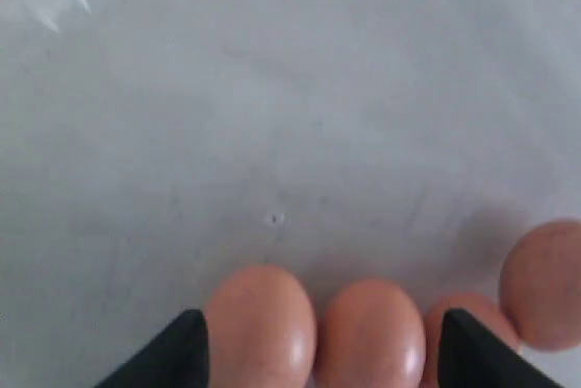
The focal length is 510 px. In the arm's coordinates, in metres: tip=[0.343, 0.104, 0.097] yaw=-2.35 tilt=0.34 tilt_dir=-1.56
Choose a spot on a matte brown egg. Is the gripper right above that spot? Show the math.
Matte brown egg: pixel (477, 305)
Going straight down, the gripper lands at: (294, 291)
Offset right in the image: about 0.081 m
Offset up in the image: about -0.017 m
Image right, in the arm's axes = (cos(yaw), sin(yaw)) = (cos(-2.35), sin(-2.35)) = (-0.703, -0.711)
Image up, in the arm's axes = (-sin(yaw), cos(yaw)) = (0.711, -0.703)
Move = offset right * image right + offset up * image up = 0.081 * (-0.703, -0.711) + (-0.017) * (0.711, -0.703) = (-0.069, -0.046) m
Goal = tip + move = (0.343, 0.104) + (-0.069, -0.046) = (0.274, 0.058) m
Length of the move = sqrt((-0.069)^2 + (-0.046)^2) = 0.083 m
Lined up (within 0.02 m)? 0.083 >= 0.02, so no
